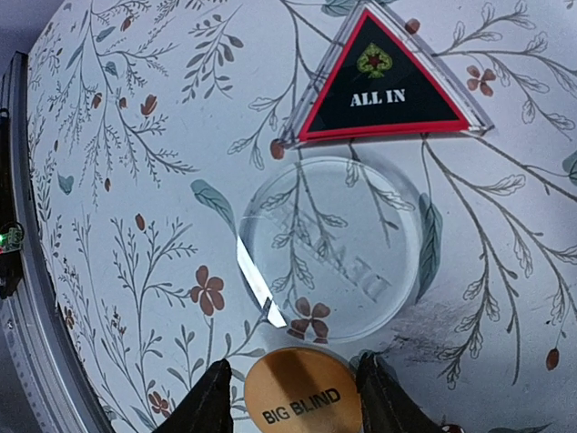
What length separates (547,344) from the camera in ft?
0.244

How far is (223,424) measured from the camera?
8.0 cm

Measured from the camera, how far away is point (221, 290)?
0.396 feet

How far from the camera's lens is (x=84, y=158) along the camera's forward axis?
163 millimetres

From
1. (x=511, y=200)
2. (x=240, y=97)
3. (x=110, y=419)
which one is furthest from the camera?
(x=110, y=419)

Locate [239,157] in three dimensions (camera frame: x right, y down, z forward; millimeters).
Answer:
(-19, -23, 120)

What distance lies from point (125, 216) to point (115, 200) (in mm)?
13

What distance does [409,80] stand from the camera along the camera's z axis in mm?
93

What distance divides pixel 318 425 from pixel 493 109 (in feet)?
0.416

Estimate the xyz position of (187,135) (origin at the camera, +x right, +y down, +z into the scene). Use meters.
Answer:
(-0.045, -0.036, 0.131)

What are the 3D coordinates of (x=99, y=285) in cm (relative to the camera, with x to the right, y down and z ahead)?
(-10.8, 3.9, 15.2)

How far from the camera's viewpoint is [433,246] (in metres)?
0.092

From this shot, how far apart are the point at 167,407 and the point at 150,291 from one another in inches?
2.50

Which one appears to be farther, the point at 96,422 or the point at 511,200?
the point at 96,422

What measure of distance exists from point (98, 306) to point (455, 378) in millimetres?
180

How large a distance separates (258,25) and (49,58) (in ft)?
0.790

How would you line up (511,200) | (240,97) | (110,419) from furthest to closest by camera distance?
(110,419) > (240,97) > (511,200)

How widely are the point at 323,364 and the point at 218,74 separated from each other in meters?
0.125

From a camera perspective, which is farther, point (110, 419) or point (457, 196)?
point (110, 419)

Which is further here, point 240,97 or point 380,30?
point 240,97

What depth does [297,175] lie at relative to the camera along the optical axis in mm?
106

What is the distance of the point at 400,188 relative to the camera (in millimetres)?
97

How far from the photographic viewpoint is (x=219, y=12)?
130 millimetres
